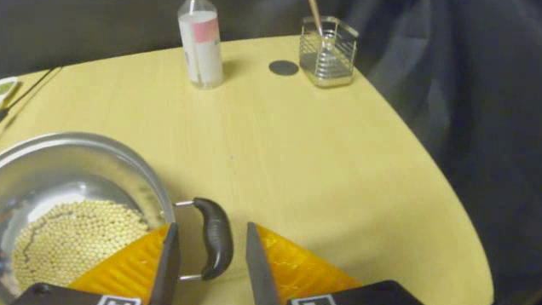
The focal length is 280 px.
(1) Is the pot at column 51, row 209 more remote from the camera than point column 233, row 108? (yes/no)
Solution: no
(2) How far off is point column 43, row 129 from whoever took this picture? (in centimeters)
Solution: 34.1 centimeters
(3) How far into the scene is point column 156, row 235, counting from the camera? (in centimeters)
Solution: 12.8 centimeters
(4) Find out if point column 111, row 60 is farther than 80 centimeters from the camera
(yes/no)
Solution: no
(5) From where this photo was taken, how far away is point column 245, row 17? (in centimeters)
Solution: 50.5 centimeters
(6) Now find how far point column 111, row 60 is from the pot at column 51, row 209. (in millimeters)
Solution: 416 millimeters
